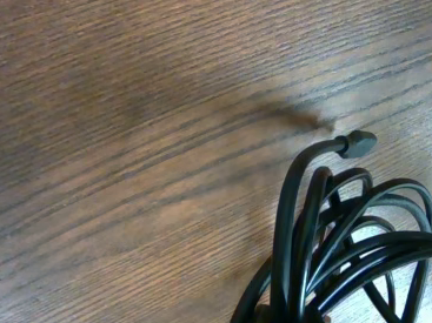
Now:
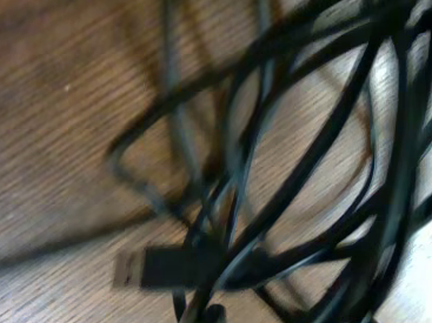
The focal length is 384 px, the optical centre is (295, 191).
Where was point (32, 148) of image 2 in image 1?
[243, 235]
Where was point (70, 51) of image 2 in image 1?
[282, 183]
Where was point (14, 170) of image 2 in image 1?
[229, 247]
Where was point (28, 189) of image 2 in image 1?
[232, 260]
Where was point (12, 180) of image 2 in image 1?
[226, 253]
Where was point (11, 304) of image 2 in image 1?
out of view
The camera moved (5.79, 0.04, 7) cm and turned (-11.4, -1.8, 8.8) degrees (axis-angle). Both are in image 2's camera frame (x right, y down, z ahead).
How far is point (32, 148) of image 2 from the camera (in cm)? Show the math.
Same point in image 1: (243, 235)
Lens distortion: small
Without the rotation = (243, 235) rotated by (11.4, 1.8, -8.8) degrees = (257, 165)
Disparity in x = 257 - 32 = 225 px
Pixels from centre = 257 - 295 = -38 px
Depth = (focal length * move right - pixels from centre * move ahead) / disparity = (384 * 5.79 - (-38) * 7) / 225 = (2223.36 - (-266)) / 225 = 2489.36 / 225 = 11.1 cm
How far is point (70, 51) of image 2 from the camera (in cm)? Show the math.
Same point in image 1: (282, 183)
Lens distortion: small
Without the rotation = (282, 183) rotated by (11.4, 1.8, -8.8) degrees = (287, 107)
Disparity in x = 287 - 70 = 217 px
Pixels from centre = 287 - 295 = -8 px
Depth = (focal length * move right - pixels from centre * move ahead) / disparity = (384 * 5.79 - (-8) * 7) / 217 = (2223.36 - (-56)) / 217 = 2279.36 / 217 = 10.5 cm
